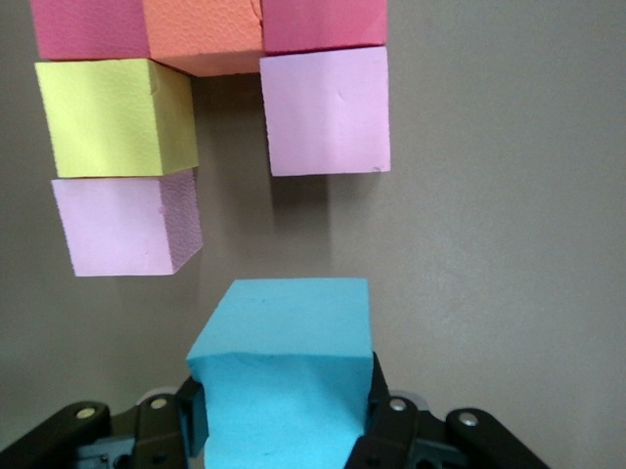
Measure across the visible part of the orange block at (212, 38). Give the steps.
Actual size ≈ 5.8 cm
Edge pixels: (149, 38), (261, 38)
Apparent size = 261 − 149 = 112 px
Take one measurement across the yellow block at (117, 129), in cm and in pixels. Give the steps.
Actual size ≈ 5.9 cm
Edge pixels: (114, 59), (119, 175)
Apparent size = √((119 − 114)² + (175 − 59)²) = 116 px
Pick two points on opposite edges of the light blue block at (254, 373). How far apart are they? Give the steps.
Actual size ≈ 5.9 cm
Edge pixels: (192, 373), (371, 373)
Apparent size = 371 − 192 = 179 px
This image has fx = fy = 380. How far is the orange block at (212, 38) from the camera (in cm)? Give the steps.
Distance = focal length × actual size / apparent size = 380 × 5.8 / 112 = 19.7 cm
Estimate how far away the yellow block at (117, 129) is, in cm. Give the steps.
Distance = focal length × actual size / apparent size = 380 × 5.9 / 116 = 19.3 cm
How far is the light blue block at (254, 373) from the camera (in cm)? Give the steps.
Distance = focal length × actual size / apparent size = 380 × 5.9 / 179 = 12.5 cm
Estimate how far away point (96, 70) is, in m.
0.194
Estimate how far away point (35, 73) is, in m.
0.261
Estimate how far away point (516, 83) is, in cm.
22.9
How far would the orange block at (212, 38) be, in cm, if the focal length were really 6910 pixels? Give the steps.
Distance = focal length × actual size / apparent size = 6910 × 5.8 / 112 = 357.8 cm
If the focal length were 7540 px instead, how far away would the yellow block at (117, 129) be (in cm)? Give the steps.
Distance = focal length × actual size / apparent size = 7540 × 5.9 / 116 = 383.5 cm
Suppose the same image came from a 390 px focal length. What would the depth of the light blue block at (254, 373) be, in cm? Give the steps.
Distance = focal length × actual size / apparent size = 390 × 5.9 / 179 = 12.9 cm
